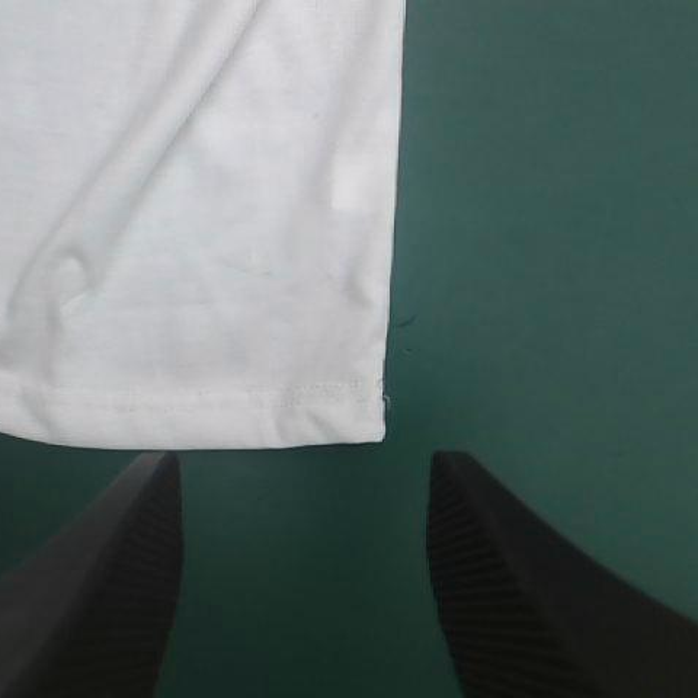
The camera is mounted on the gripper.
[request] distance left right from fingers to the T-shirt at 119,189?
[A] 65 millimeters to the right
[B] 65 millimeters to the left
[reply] B
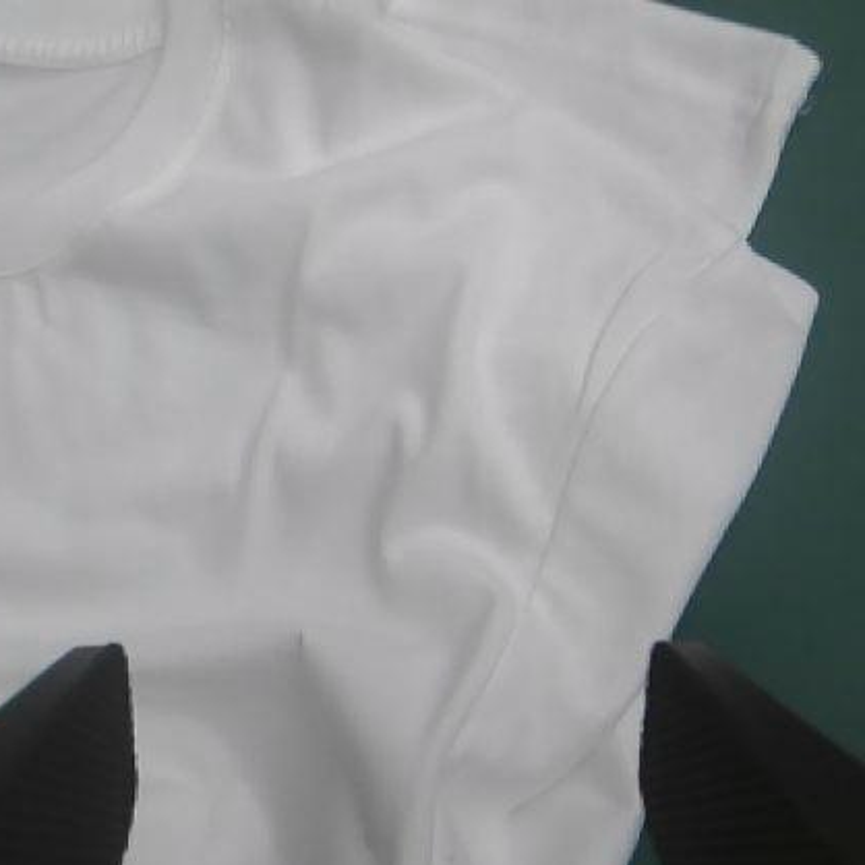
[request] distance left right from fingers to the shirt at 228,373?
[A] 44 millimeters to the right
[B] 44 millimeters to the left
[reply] B
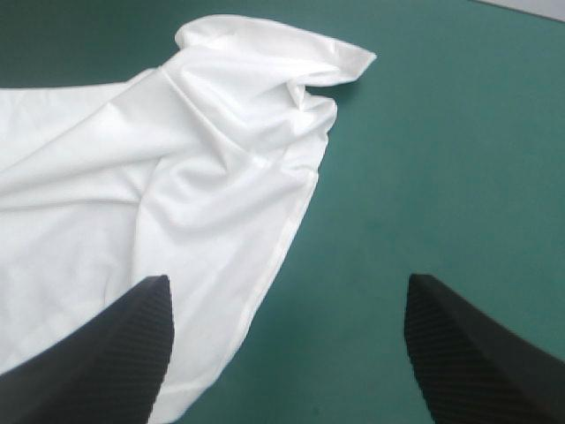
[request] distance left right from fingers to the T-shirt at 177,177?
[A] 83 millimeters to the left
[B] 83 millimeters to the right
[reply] A
